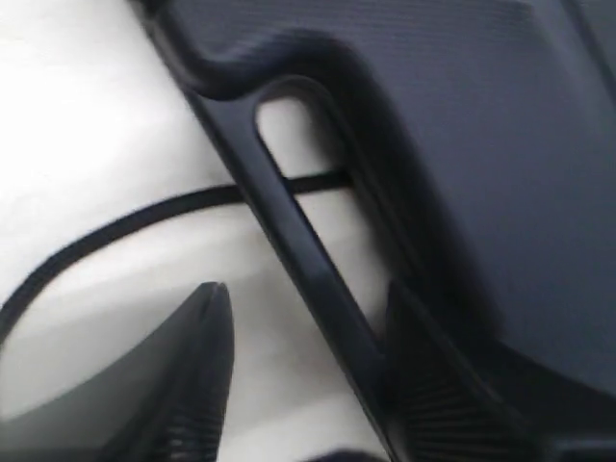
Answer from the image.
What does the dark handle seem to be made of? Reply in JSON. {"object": "dark handle", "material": "plastic"}
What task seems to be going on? Grasping a dark case by its handle
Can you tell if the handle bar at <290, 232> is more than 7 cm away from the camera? yes
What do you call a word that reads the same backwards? A palindrome
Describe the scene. A dark case-like object with a long, slim handle lies on a pale surface, with a black cord running beneath the handle. Two black gripper fingers reach in from the bottom of the view, one on either side of the handle. The picture is a blurry close-up.
